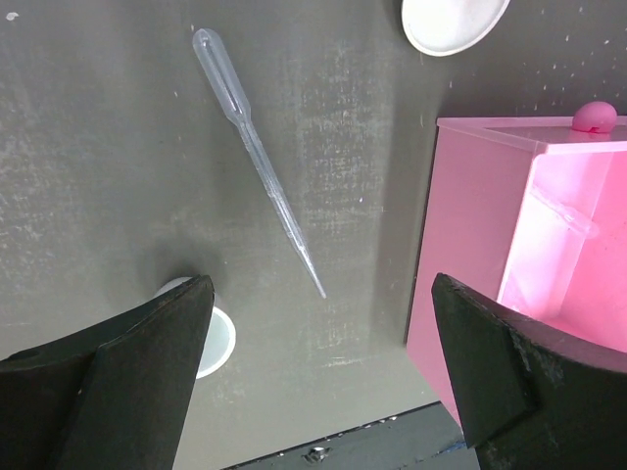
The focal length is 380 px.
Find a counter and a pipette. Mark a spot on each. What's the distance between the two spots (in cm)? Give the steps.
Counter: pixel (98, 147), depth ~ 16.6 cm
Pipette: pixel (260, 162), depth ~ 19.1 cm
Gap across the image ~ 6.7 cm
Depth gap = 19.1 - 16.6 = 2.5 cm
Distance = sqrt(gap across the image**2 + depth gap**2) = sqrt(6.7**2 + 2.5**2) = 7.2 cm
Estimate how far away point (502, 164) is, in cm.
17.0
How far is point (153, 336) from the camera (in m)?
0.10
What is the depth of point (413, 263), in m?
0.25
